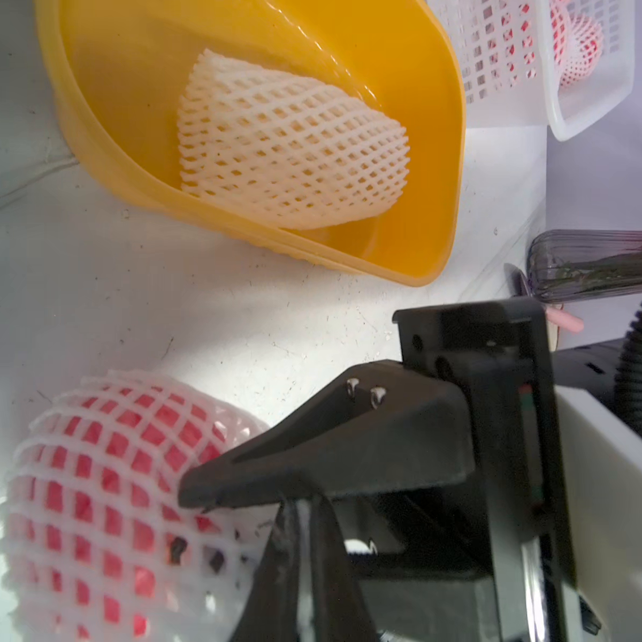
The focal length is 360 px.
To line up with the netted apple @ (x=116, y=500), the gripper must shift left.
